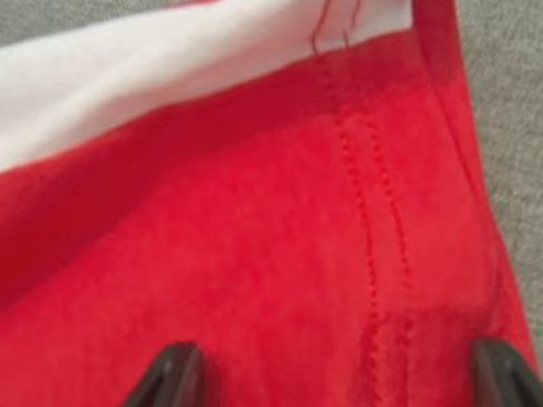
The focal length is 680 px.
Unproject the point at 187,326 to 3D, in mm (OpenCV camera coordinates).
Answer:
(-13, 19, 105)

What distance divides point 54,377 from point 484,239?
2.72 inches

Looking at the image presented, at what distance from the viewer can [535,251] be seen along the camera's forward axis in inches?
3.86

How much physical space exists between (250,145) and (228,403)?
1.81 inches

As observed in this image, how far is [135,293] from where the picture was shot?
11.1cm

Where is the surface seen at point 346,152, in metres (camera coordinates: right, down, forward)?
(0.013, -0.008, 0.115)

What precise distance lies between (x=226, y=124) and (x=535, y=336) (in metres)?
0.062

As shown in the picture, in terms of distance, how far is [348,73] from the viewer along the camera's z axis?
0.119 metres

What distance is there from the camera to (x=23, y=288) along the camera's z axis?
11.5 centimetres

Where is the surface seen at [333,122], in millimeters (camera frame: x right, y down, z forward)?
(11, -14, 119)

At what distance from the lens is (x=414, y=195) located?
0.107 m

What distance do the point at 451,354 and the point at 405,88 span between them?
0.049m

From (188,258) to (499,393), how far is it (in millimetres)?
54

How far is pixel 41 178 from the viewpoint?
115 mm

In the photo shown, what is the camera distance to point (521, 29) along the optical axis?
4.75 inches

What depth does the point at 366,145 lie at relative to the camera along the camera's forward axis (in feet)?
0.377

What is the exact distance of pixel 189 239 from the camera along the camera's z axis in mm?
114
